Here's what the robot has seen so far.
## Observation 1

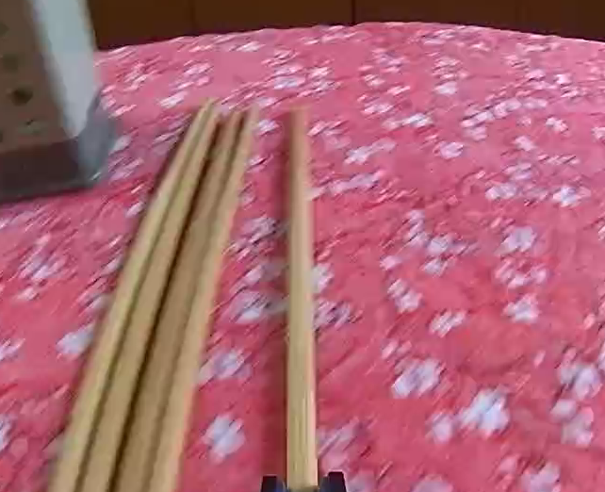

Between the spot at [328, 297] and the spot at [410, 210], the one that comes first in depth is the spot at [328, 297].
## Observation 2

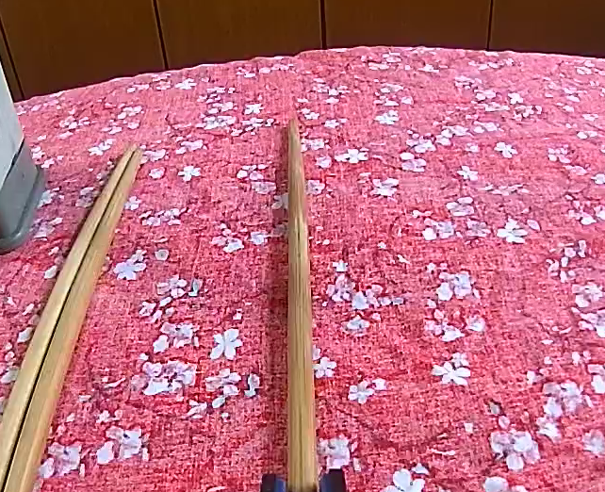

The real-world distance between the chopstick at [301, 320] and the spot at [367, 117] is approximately 0.133 m.
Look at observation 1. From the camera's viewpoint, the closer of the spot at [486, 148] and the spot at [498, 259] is the spot at [498, 259].
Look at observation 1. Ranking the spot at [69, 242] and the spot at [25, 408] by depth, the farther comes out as the spot at [69, 242].
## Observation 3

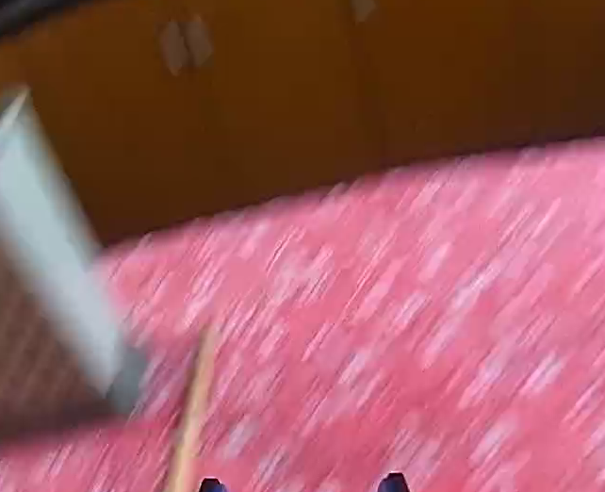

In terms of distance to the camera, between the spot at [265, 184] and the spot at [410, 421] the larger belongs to the spot at [265, 184].
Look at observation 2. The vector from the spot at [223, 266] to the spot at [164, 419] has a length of 0.060 m.
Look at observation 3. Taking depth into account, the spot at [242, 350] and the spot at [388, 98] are 1.237 m apart.
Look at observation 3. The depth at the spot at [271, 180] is 1.529 m.
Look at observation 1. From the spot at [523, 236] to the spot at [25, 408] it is 0.166 m.
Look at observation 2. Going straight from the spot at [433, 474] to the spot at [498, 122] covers 0.184 m.
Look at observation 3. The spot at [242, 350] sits 0.281 m from the camera.
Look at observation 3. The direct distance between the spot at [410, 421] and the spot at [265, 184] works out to 1.340 m.
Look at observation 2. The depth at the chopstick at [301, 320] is 0.163 m.
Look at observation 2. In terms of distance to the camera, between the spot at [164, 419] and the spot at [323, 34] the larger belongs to the spot at [323, 34].
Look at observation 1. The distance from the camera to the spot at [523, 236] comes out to 0.190 m.
